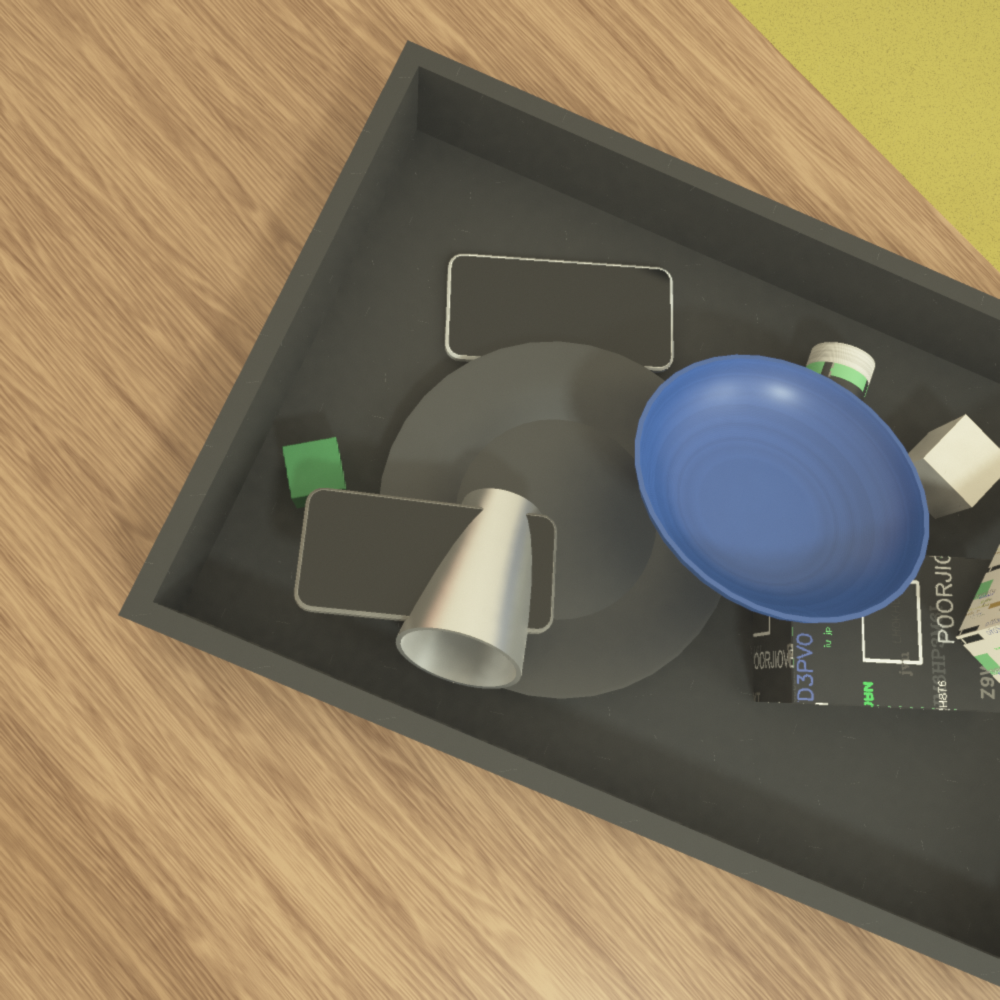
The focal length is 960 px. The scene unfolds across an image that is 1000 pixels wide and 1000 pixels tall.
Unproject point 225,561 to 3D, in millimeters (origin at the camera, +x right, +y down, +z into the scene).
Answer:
(-175, 39, 613)

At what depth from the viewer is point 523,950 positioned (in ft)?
1.94

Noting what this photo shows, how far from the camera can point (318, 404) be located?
2.097 ft

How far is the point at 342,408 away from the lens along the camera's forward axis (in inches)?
25.22

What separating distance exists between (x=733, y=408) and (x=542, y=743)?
246 mm

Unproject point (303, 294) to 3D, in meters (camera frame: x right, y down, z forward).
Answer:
(-0.118, -0.124, 0.578)

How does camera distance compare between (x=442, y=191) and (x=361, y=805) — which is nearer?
(x=361, y=805)

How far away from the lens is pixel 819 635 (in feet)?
1.90

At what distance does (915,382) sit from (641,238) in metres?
0.22

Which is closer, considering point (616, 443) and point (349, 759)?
point (349, 759)

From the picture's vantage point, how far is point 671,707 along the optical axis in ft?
2.05

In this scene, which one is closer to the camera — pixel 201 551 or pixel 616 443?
pixel 201 551

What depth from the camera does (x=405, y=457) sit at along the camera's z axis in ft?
2.04

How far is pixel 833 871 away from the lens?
61.6cm

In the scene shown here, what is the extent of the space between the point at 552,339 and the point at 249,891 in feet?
1.32

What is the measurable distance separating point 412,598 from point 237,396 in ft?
0.51

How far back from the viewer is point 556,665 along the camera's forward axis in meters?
0.61
